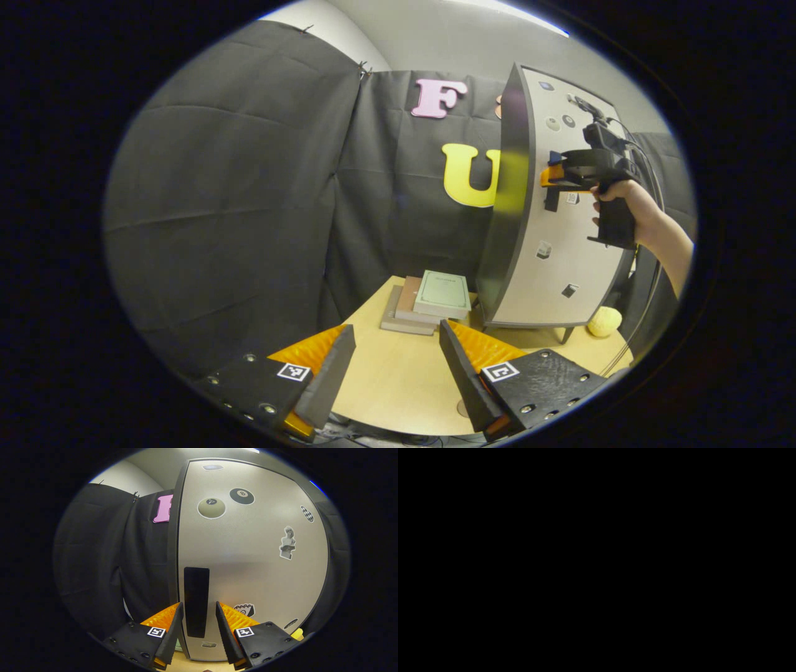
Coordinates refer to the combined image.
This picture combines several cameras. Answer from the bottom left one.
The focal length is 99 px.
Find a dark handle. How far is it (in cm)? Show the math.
Position in the image: (195, 602)
Endpoints: (184, 602), (208, 602)
Apparent size = 208 − 184 = 24 px
Actual size ≈ 3.4 cm
Depth = focal length × actual size / apparent size = 99 × 3.4 / 24 = 14.0 cm
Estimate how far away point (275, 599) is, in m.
0.127
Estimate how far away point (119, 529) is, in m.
0.291
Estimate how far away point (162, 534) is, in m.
0.309
